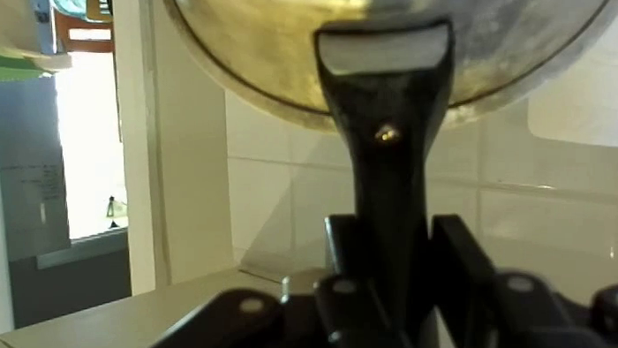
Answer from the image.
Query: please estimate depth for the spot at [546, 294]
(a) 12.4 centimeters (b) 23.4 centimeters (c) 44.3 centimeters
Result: (a) 12.4 centimeters
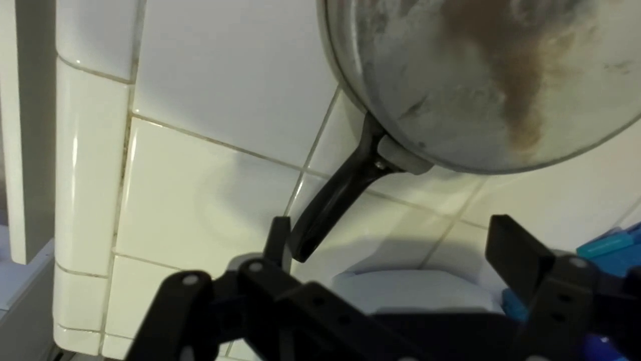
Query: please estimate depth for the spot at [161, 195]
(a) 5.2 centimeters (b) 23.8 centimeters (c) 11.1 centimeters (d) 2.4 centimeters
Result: (b) 23.8 centimeters
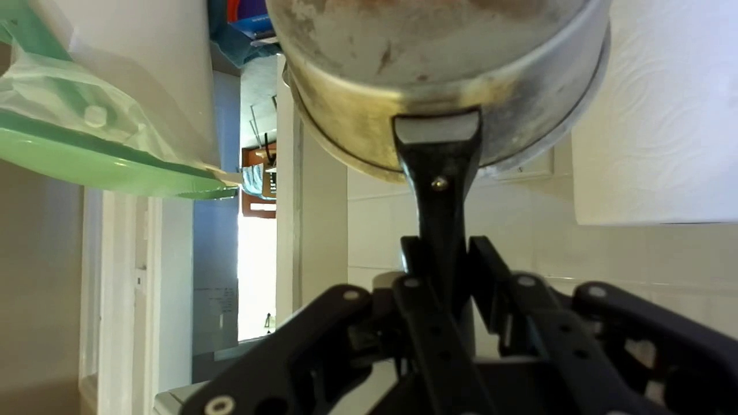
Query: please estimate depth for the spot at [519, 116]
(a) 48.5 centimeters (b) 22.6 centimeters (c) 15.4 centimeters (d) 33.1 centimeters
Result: (c) 15.4 centimeters
